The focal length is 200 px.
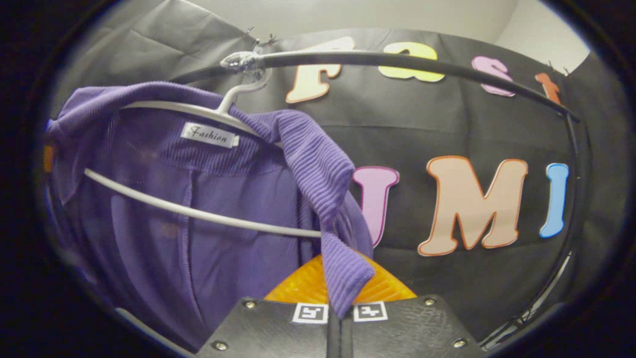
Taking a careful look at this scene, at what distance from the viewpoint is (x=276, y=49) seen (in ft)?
2.513

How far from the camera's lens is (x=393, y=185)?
47.7 centimetres

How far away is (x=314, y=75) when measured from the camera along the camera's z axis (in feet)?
2.047

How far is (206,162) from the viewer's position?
16.3 cm

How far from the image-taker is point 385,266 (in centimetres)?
45.5

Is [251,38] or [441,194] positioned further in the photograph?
[251,38]

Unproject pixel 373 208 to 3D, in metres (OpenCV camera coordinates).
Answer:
(0.145, 0.090, 0.491)

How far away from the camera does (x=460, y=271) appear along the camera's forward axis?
0.369 meters

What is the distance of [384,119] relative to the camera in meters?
0.512

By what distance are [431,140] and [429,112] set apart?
0.342ft

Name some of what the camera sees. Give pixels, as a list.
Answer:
- garment (190,219)

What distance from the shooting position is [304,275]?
105mm

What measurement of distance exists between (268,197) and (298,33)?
1125 mm

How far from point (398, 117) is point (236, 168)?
0.481 m

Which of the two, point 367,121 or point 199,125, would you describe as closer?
point 199,125

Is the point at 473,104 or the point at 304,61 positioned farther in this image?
the point at 473,104

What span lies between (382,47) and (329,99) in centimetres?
36.3

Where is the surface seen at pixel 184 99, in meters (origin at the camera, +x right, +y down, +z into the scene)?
(-0.126, -0.079, 0.133)
